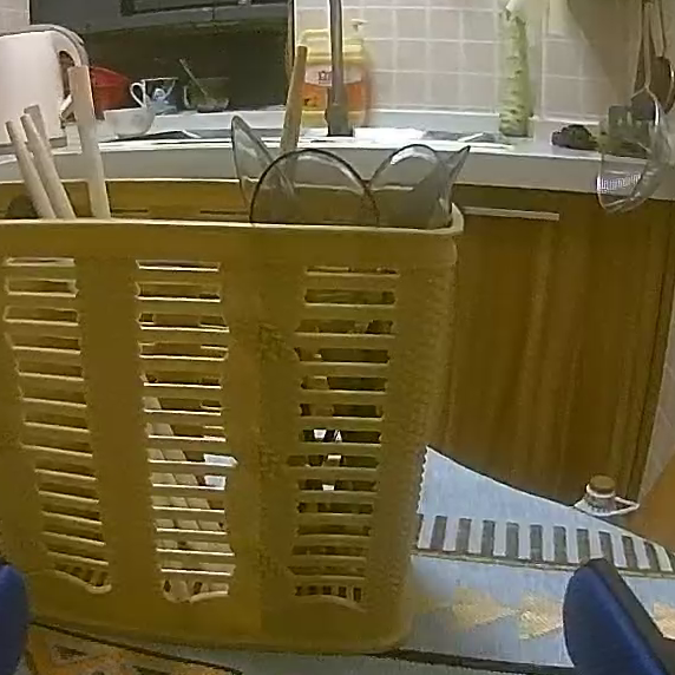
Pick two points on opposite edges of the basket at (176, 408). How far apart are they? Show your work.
Physical span ≈ 16.5 cm
Edge pixels: (120, 631), (165, 182)
Span in the image = sqrt((165 - 120)^2 + (631 - 182)^2) = 451 px
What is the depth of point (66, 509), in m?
0.230
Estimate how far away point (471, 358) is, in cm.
113.8
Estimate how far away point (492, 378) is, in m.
1.143
